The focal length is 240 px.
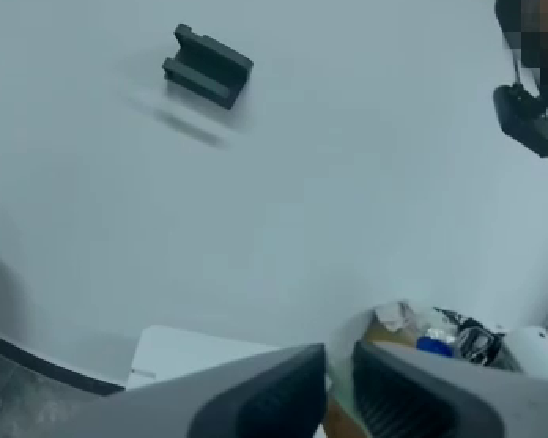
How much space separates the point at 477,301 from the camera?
3.097 ft

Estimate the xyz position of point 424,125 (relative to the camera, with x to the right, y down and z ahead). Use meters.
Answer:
(0.467, -0.314, 0.632)

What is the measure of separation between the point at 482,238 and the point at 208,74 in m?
1.221

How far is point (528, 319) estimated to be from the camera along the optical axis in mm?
1256

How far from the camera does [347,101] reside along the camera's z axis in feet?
1.918

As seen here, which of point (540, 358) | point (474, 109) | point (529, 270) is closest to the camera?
point (540, 358)

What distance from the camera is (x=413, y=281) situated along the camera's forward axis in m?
0.796

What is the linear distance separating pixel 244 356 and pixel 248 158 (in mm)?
500

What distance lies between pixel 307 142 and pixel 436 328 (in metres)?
0.775

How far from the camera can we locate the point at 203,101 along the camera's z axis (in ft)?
1.785

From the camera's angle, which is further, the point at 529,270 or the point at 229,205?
the point at 529,270

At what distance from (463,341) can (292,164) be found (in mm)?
766

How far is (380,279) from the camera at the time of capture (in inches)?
30.04

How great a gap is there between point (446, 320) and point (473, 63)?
3.396 ft

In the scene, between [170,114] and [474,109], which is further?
[474,109]

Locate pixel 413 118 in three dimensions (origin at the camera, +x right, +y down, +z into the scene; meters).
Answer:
(0.417, -0.323, 0.621)

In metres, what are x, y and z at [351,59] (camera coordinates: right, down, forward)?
(0.189, -0.440, 0.553)

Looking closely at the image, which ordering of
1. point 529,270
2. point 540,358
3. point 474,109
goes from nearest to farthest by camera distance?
point 540,358, point 474,109, point 529,270

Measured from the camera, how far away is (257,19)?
501mm

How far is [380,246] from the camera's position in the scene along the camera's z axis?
0.725 m

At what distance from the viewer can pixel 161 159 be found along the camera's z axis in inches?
22.22

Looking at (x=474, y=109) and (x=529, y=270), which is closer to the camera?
(x=474, y=109)

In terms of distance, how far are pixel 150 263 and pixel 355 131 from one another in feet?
2.164
